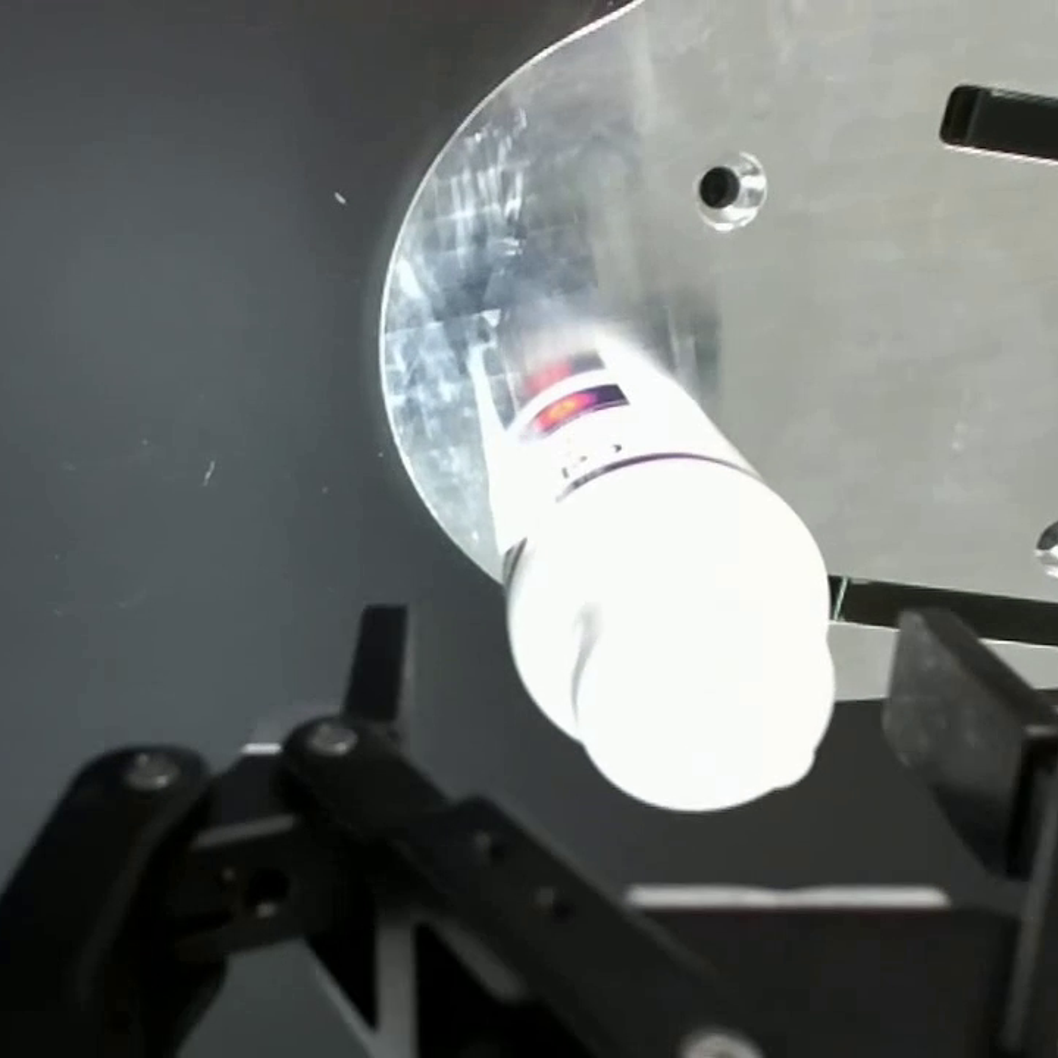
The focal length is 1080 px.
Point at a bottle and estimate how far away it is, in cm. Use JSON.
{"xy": [679, 619], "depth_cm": 16.5}
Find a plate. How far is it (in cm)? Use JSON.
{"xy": [911, 366], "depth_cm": 24.6}
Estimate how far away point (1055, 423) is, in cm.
25.2
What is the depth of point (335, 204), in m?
0.251
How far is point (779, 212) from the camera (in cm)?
23.3
